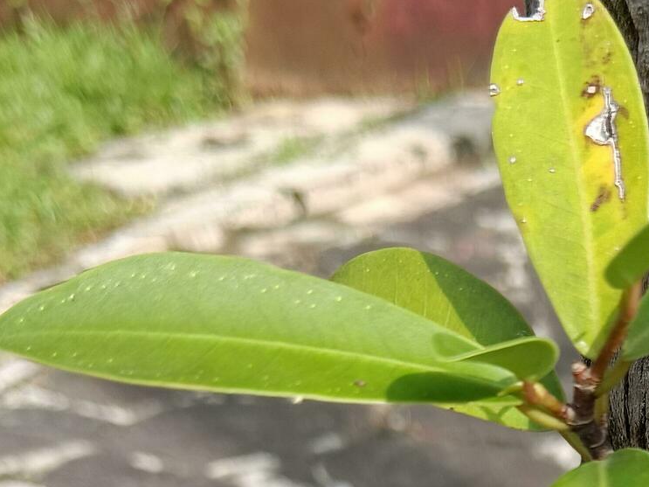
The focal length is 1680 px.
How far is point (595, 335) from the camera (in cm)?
33.7
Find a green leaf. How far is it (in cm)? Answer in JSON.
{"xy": [242, 336], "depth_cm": 31.0}
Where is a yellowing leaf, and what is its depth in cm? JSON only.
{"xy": [569, 145], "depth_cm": 34.1}
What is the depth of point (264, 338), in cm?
30.9
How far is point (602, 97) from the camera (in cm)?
34.2
